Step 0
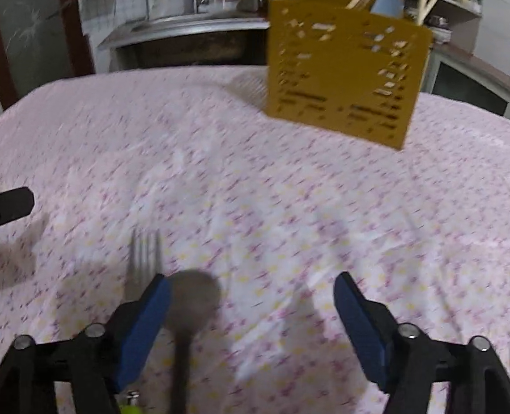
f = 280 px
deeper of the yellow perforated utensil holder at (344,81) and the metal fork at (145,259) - The yellow perforated utensil holder.
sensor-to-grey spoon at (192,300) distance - 142 millimeters.
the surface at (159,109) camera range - 299 millimeters.
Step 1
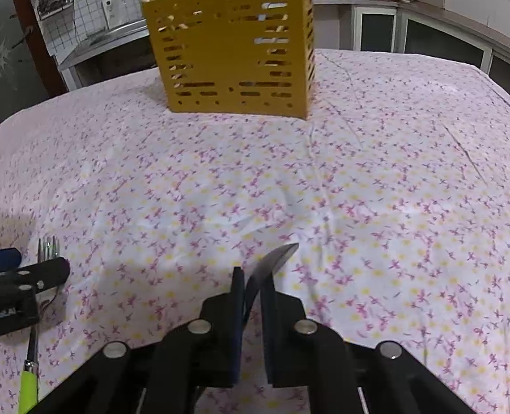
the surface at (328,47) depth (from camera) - 1111 millimeters.
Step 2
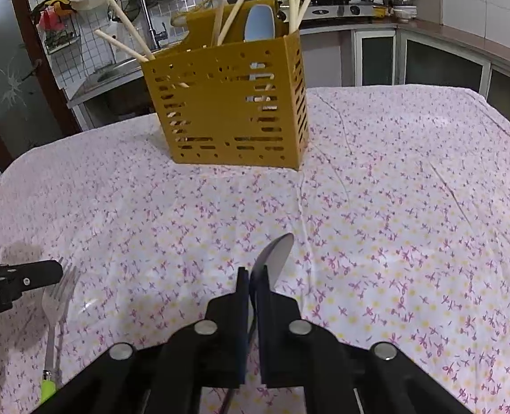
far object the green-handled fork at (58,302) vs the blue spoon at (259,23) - The blue spoon.
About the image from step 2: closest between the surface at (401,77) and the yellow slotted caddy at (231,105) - The yellow slotted caddy at (231,105).
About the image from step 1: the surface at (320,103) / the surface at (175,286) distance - 218 millimeters.
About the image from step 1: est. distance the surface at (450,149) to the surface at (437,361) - 178 millimeters.
